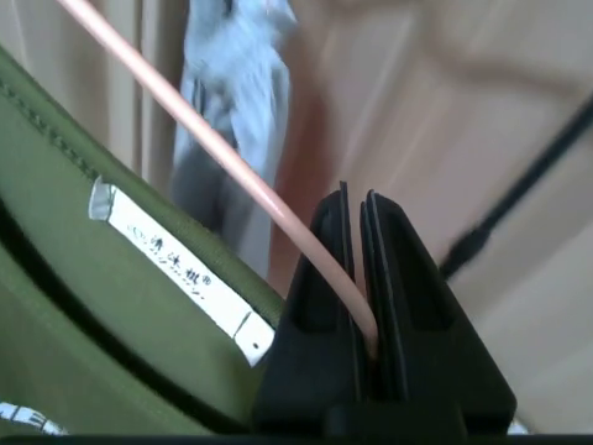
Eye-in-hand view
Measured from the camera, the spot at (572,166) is 0.583 m away.
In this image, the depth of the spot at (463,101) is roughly 0.578 m.
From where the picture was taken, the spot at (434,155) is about 0.655 m away.
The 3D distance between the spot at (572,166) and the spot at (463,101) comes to 0.199 m.
